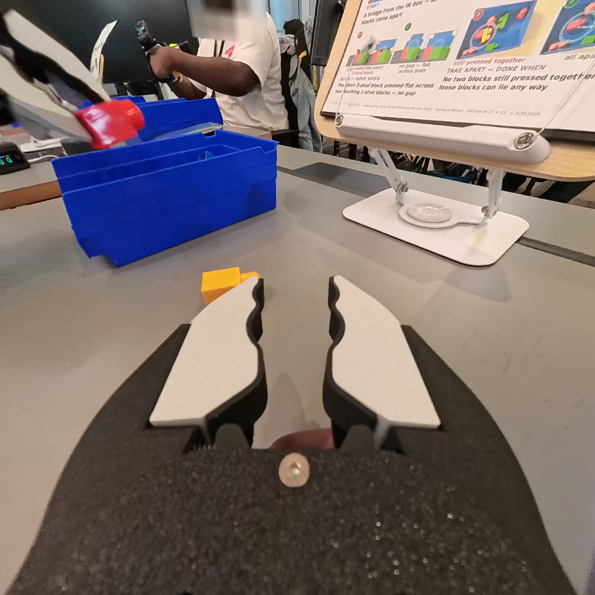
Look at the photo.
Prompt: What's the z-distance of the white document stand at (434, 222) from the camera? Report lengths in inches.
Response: roughly 14.1 inches

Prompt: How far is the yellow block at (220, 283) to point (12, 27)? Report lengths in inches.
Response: roughly 11.3 inches

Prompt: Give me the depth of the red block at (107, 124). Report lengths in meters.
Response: roughly 0.248 meters

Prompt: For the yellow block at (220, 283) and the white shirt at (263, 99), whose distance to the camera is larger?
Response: the white shirt

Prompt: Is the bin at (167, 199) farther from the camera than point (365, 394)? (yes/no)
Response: yes

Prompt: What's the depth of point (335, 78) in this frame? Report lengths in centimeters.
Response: roughly 32.3 centimeters

